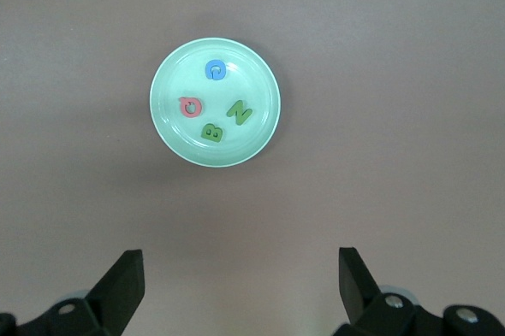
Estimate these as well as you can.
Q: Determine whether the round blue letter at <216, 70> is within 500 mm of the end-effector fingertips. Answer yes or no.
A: Yes
